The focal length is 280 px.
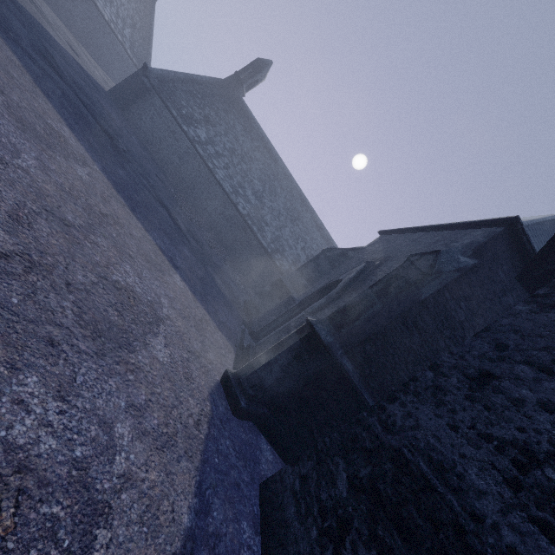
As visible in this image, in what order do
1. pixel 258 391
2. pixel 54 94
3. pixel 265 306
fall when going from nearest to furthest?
pixel 258 391 → pixel 54 94 → pixel 265 306

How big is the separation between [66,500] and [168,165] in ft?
68.8

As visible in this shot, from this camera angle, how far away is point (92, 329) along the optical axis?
3518 mm

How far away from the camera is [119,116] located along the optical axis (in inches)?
664

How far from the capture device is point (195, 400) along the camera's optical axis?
4.67m

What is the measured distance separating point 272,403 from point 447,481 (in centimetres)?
386

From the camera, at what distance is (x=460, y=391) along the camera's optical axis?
4.04 meters

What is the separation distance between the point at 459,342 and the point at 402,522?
16.7 ft

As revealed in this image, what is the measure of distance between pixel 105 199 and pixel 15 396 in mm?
5582

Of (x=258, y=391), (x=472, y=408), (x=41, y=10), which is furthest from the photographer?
(x=41, y=10)

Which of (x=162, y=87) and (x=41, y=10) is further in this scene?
(x=162, y=87)

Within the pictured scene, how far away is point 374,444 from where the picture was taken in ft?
13.6

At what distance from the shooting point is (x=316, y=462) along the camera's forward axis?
448 cm

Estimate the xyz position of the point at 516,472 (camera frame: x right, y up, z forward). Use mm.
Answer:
(2447, -1994, 2842)

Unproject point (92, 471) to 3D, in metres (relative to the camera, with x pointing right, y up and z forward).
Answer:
(-1.62, -1.70, 2.43)

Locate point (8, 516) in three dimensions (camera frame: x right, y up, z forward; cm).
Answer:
(-173, -153, 178)

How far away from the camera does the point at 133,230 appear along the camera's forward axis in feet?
23.0

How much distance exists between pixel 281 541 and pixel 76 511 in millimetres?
2844

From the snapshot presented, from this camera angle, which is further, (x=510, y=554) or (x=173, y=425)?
(x=173, y=425)

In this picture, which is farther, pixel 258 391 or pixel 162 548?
pixel 258 391

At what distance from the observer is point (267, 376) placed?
5594 millimetres

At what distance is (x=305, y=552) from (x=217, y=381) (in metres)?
3.18

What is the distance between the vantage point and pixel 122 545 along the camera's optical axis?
2.28 meters
